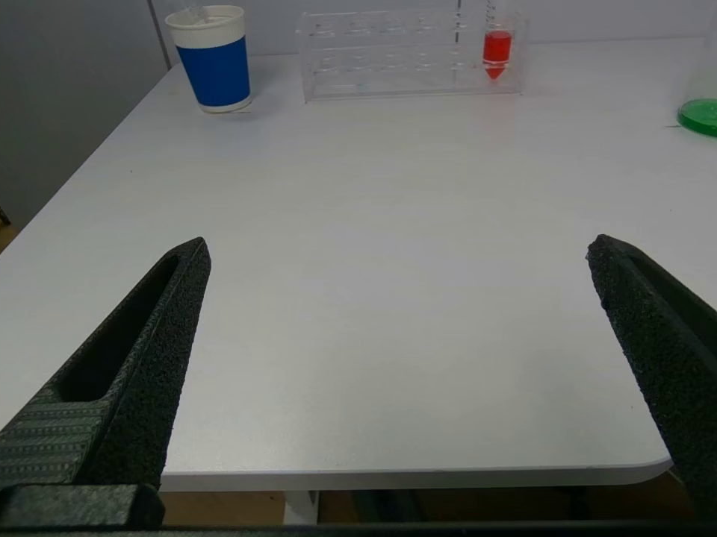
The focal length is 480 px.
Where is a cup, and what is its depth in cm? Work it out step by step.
Location: (207, 27)
Edges: (182, 62), (247, 56)
Size in the image = √((247 − 182)² + (62 − 56)²) = 65 px
True size ≈ 6.6 cm
Depth = focal length × true size / size in the image = 480 × 6.6 / 65 = 48.7 cm
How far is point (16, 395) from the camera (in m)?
0.256
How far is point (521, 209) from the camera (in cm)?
36.1
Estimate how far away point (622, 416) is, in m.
0.227
